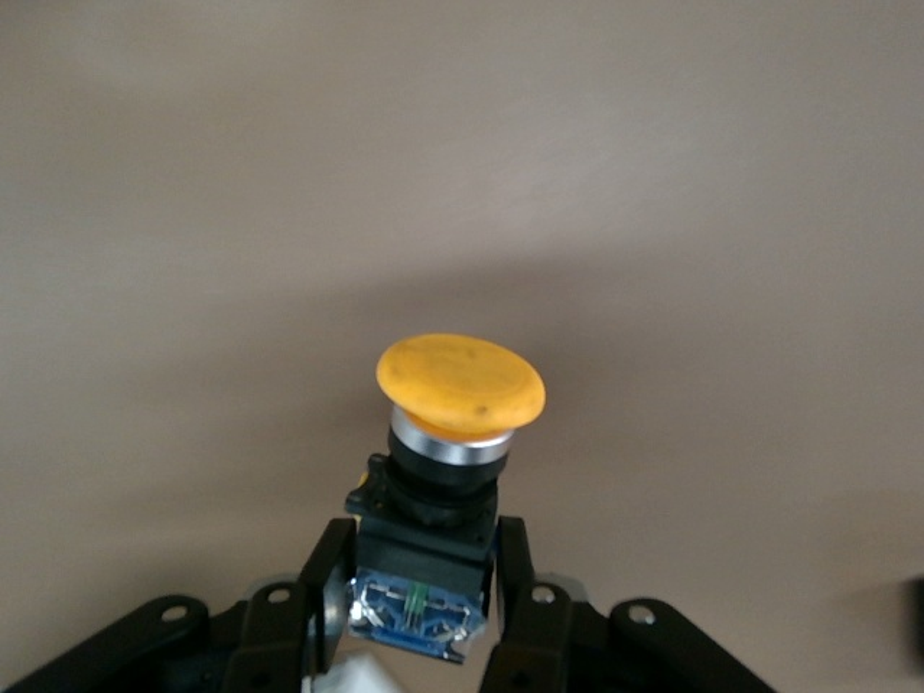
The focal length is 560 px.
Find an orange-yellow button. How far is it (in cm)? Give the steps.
Position in the image: (467, 386)
Edges: (379, 358), (540, 412)
Size in the image = √((540 − 379)² + (412 − 358)²) = 170 px
Physical size ≈ 4.3 cm
Distance = focal length × physical size ÷ size in the image = 560 × 4.3 ÷ 170 = 14.2 cm
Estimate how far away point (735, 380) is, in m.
0.408
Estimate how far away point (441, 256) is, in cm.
40.4
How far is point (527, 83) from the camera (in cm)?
37.4
